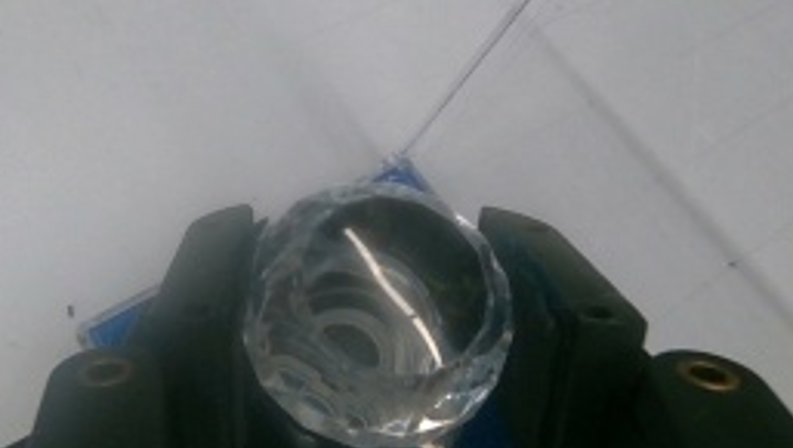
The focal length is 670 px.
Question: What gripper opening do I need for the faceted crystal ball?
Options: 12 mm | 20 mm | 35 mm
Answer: 35 mm

